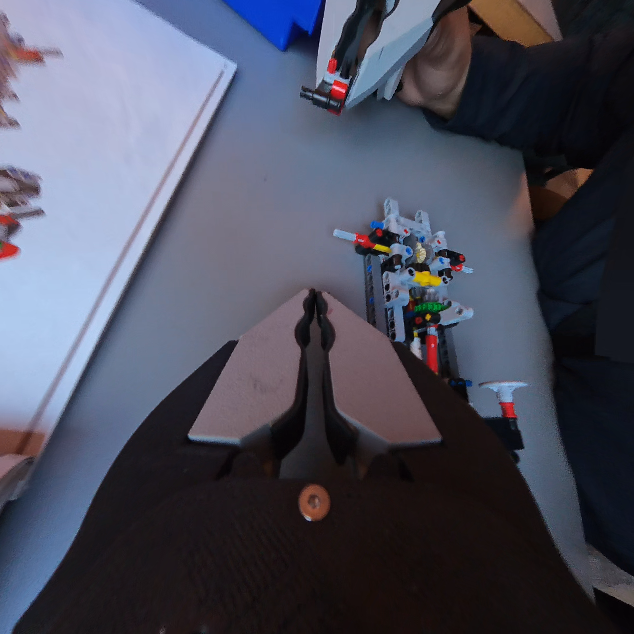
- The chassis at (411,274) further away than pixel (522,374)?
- no
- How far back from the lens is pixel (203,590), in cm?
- 4.0cm
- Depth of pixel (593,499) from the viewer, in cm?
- 20.8cm
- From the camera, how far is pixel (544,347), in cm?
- 27.0cm
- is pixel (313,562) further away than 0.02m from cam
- yes
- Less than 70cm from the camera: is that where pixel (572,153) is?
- yes
